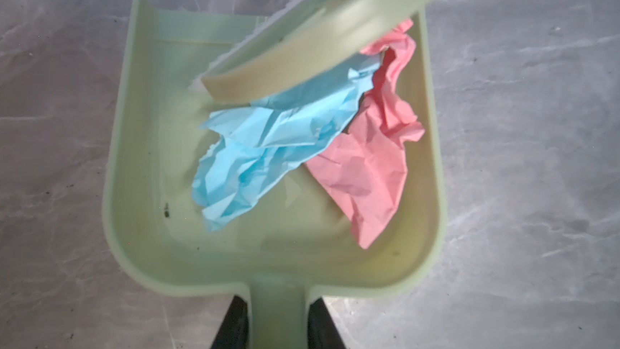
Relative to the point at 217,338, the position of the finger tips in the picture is higher.
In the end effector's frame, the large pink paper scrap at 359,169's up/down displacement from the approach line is 1.6 inches up.
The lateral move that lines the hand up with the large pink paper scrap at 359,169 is 1.3 inches right.
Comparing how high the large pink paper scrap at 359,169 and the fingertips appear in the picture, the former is higher.
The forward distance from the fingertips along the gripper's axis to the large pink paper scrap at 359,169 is 0.9 inches.
